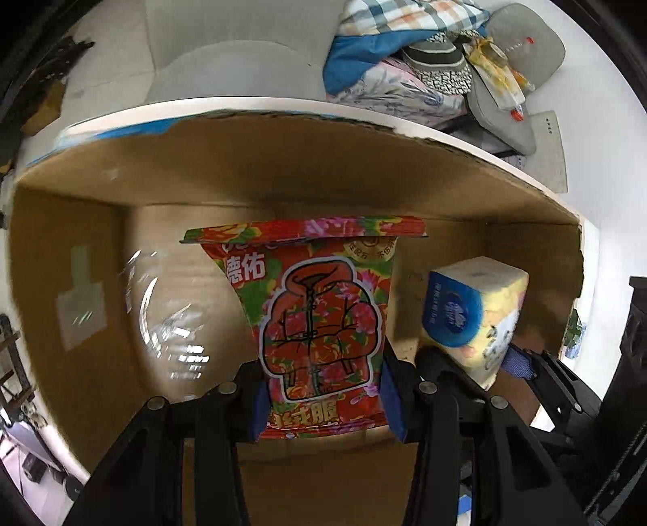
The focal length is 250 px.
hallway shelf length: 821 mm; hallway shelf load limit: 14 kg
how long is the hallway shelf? 821 mm
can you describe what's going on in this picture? a black gripper is reaching over an open cardboard box that holds a red floral packet, a clear plastic item and a small pack with a blue and yellow design. behind the box there are grey chairs, one piled with fabric, a patterned shoe and a plastic bottle.
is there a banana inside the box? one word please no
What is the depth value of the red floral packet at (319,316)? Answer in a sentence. That's 91 millimetres.
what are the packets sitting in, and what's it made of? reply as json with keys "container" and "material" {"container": "open box", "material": "cardboard"}
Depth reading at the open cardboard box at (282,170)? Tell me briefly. Somewhere near 97 millimetres.
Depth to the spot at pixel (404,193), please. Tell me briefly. 126 millimetres from the camera.
